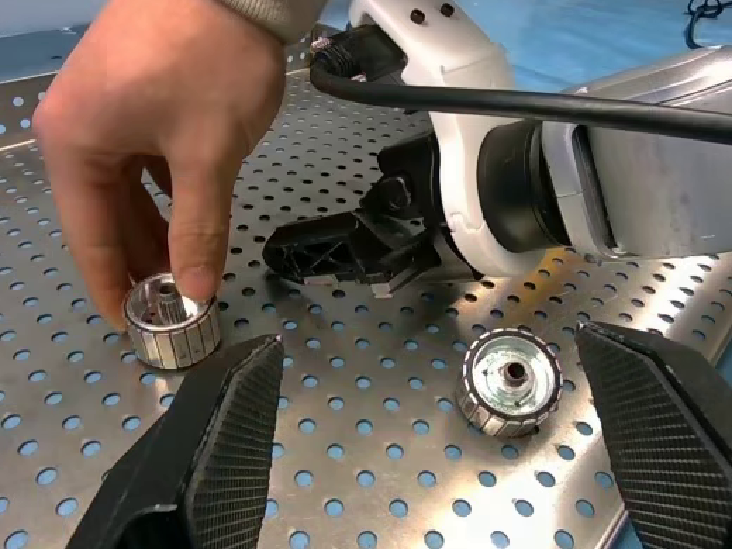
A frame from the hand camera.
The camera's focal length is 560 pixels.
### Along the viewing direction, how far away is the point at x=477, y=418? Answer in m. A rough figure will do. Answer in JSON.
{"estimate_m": 0.20}

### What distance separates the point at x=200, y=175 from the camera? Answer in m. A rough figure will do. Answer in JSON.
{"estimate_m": 0.18}

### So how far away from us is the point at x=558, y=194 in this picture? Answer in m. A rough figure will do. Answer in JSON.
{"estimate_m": 0.17}

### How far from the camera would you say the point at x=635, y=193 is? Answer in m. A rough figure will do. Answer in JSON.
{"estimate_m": 0.15}

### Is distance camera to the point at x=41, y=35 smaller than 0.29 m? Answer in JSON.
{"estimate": false}

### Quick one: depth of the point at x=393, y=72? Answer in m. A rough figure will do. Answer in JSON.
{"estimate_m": 0.19}

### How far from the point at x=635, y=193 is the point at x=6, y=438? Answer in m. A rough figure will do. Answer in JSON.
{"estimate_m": 0.22}

